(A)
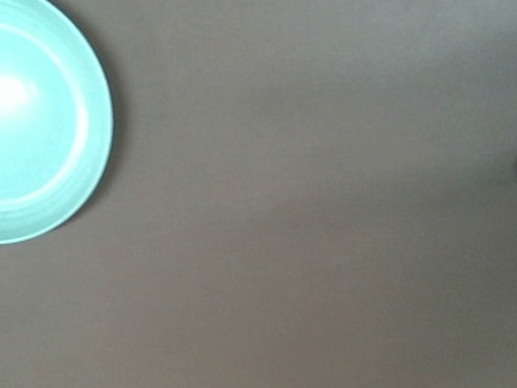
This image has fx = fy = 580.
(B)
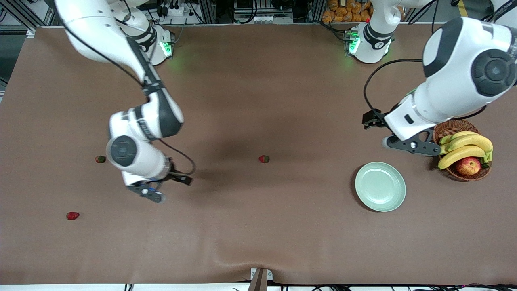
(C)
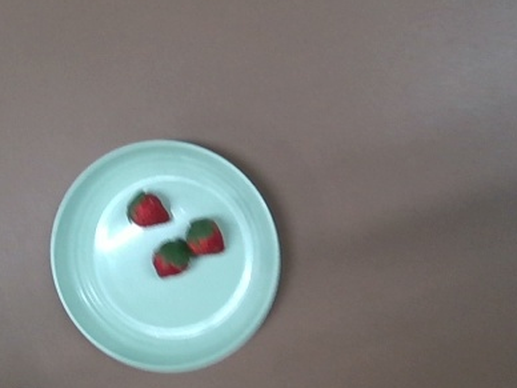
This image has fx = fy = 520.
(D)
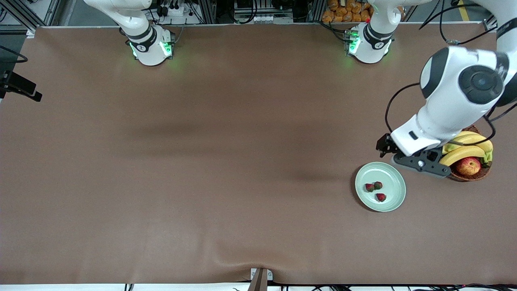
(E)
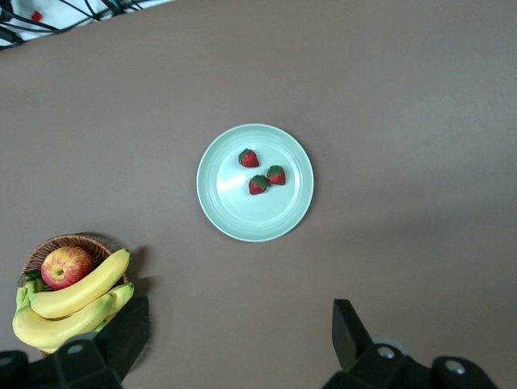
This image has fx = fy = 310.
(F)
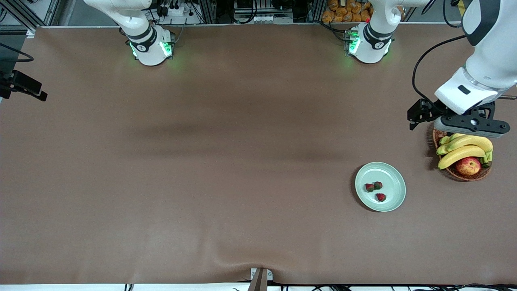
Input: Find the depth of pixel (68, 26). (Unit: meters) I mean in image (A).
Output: 0.42 meters
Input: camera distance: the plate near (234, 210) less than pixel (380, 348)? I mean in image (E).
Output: No
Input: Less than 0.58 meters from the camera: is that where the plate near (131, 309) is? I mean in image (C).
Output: Yes
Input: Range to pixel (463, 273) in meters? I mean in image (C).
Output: 0.45 meters
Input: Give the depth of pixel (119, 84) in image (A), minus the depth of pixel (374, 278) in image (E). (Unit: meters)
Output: -0.08 meters
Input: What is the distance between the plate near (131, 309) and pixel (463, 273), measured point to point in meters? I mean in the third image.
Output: 0.30 meters
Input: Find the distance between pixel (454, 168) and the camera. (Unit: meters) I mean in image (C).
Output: 0.45 meters
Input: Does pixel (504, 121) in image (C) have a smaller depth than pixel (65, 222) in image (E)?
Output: Yes
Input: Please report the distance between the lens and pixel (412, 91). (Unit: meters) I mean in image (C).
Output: 0.45 meters
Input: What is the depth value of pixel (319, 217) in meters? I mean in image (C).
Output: 0.46 meters
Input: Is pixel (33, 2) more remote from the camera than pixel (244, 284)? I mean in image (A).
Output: No
